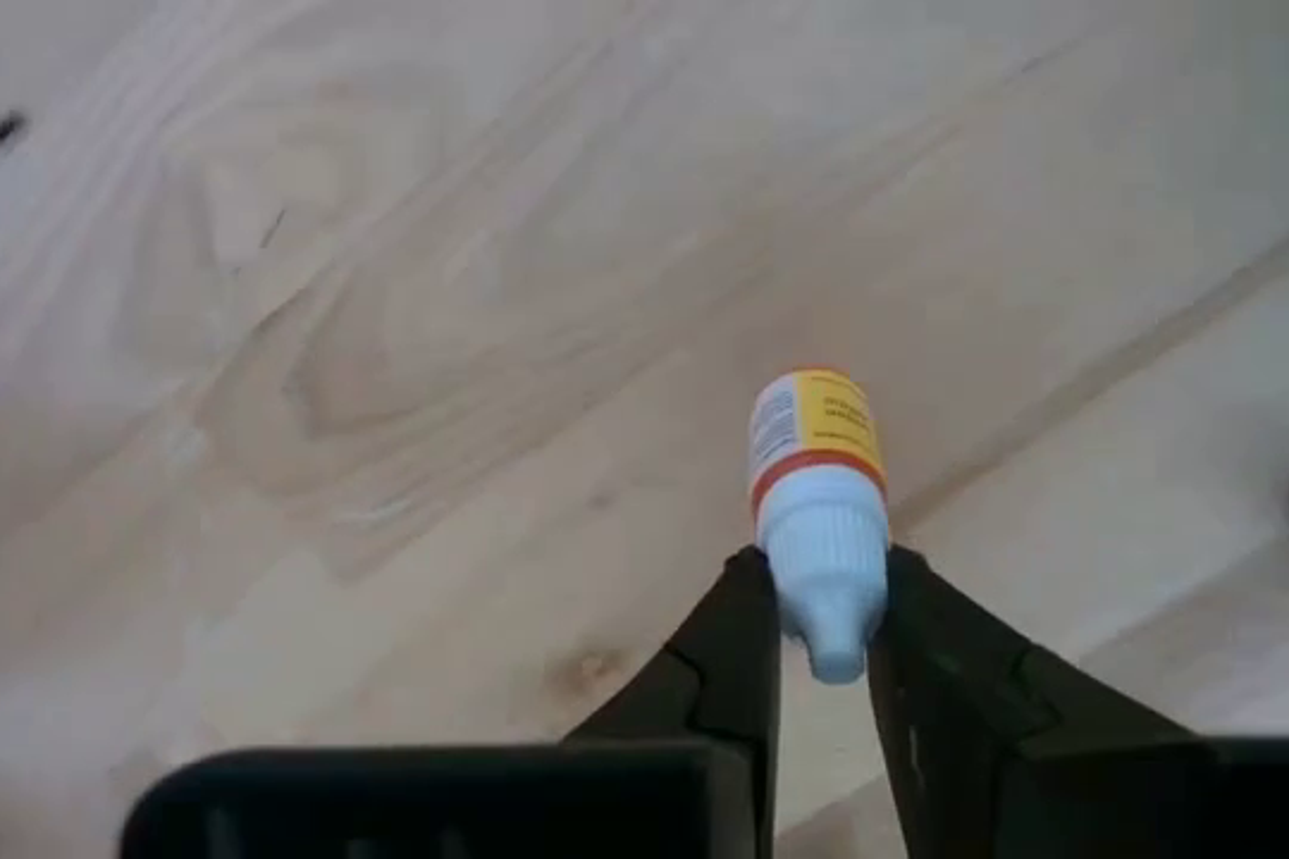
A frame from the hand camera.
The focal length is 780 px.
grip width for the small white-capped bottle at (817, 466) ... 0.7 in
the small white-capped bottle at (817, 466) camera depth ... 4.1 in
